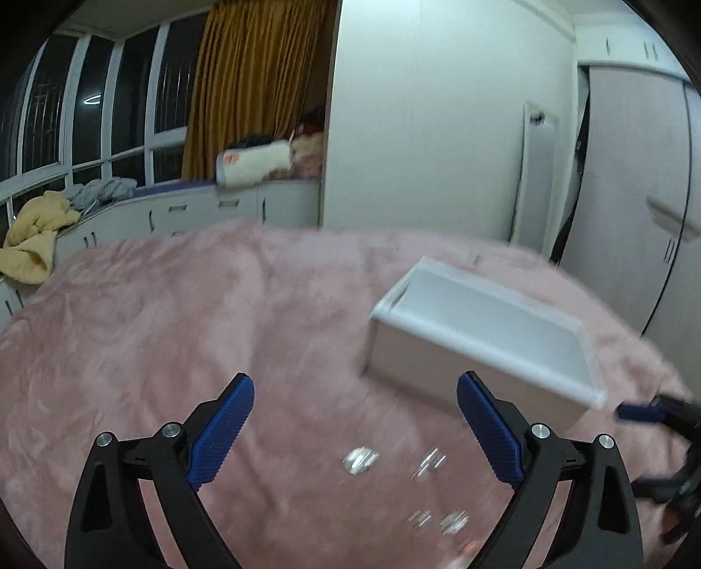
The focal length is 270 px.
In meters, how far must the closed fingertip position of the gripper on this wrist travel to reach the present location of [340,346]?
0.22

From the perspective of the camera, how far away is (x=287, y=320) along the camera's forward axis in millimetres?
380

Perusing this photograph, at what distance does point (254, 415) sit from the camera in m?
0.24

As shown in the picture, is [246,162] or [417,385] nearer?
[417,385]

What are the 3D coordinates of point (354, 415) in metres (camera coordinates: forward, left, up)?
(0.265, -0.002, -0.119)

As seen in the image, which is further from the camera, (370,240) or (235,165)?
(235,165)

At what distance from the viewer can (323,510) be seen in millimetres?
174

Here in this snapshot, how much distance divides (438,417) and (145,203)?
1912mm

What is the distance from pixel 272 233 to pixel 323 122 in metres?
1.23

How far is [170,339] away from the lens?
0.27m

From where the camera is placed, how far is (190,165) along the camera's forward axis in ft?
5.24

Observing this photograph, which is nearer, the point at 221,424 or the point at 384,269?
the point at 221,424

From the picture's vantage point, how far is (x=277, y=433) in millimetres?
231

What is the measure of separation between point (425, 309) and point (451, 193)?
1.16 metres

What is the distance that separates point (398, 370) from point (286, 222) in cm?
141.2

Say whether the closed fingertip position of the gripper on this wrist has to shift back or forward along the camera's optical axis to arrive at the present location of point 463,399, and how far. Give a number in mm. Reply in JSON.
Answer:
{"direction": "back", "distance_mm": 29}

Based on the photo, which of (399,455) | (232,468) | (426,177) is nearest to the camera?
(232,468)

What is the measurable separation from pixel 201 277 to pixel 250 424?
0.865 feet

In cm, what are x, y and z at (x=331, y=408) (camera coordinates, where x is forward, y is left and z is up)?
(26.5, 2.2, -11.1)

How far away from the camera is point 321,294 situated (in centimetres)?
44.8

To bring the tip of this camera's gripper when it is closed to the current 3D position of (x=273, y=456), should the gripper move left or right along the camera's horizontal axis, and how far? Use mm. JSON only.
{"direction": "left", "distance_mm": 72}

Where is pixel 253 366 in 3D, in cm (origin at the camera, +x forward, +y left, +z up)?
(30.2, 11.9, -7.8)

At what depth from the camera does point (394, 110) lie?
3.346 feet

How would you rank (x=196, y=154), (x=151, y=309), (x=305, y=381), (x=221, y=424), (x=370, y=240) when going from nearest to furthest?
(x=221, y=424)
(x=305, y=381)
(x=151, y=309)
(x=370, y=240)
(x=196, y=154)

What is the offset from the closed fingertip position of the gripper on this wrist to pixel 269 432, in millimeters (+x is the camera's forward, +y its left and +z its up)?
(99, 81, -91)

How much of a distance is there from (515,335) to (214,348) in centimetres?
42.8

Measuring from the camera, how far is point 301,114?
5.151ft
